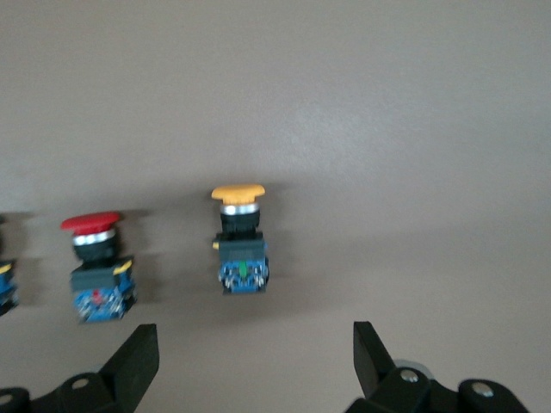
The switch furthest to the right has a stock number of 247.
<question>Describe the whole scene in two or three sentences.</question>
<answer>Push-button switches with mushroom-shaped caps and blue lower bodies lie on a plain grey surface. One has a red cap, one has a yellow-orange cap, and another is cut off at the left edge. Black gripper fingers reach in from the bottom corners.</answer>
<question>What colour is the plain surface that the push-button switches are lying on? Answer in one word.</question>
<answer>Grey</answer>
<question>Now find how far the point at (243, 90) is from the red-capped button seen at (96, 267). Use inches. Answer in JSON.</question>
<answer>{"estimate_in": 6.9}</answer>
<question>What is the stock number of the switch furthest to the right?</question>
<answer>Its stock number is 247.</answer>
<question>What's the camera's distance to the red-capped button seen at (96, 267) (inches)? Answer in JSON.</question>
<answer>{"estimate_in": 9.8}</answer>
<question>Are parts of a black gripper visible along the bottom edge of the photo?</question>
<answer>Yes, black gripper parts are visible in both bottom corners.</answer>
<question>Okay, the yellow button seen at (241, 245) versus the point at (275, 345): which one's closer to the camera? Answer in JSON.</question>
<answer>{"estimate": "yellow button seen at (241, 245)"}</answer>
